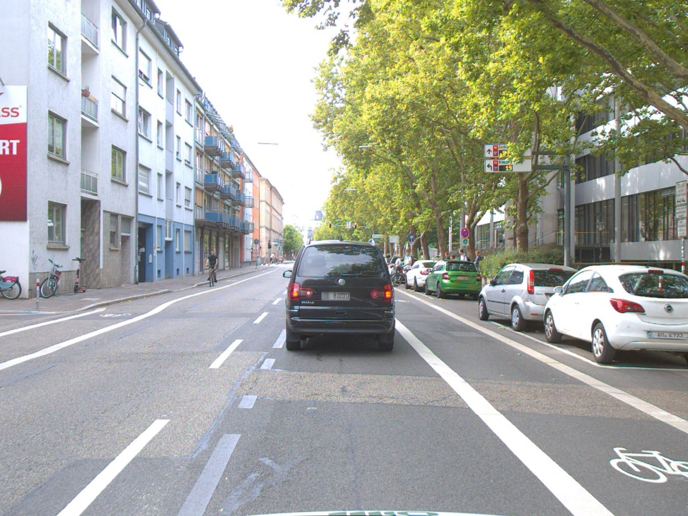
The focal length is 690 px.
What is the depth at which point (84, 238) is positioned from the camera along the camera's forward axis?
28458 mm

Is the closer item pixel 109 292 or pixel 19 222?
pixel 19 222

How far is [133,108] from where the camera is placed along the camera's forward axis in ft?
109

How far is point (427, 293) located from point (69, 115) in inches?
604

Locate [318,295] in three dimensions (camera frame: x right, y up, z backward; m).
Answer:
(-0.37, -0.52, -10.19)

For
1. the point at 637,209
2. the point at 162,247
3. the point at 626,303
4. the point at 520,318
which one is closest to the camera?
the point at 626,303

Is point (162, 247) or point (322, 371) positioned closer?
point (322, 371)

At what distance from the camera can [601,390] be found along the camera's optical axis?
27.0 feet

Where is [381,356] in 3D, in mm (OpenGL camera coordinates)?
(571, -1428, -10525)

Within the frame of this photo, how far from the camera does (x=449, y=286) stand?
26412mm

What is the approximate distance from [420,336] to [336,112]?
130 ft

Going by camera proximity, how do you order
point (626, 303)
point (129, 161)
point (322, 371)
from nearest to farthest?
point (322, 371), point (626, 303), point (129, 161)

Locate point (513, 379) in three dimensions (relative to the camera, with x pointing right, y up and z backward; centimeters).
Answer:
(216, -148, -888)

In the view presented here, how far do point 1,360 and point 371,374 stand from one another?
5.53 meters

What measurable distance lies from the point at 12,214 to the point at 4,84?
12.4ft

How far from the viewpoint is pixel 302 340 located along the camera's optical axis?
430 inches

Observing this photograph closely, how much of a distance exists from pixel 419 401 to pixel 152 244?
32.3m

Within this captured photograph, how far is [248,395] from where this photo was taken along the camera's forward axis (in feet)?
24.3

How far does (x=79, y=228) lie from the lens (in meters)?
26.0

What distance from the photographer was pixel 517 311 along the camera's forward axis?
15.1 m

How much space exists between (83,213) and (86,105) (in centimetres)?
423

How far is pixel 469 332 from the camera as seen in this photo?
47.1 ft

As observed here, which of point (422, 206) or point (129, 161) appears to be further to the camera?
point (422, 206)
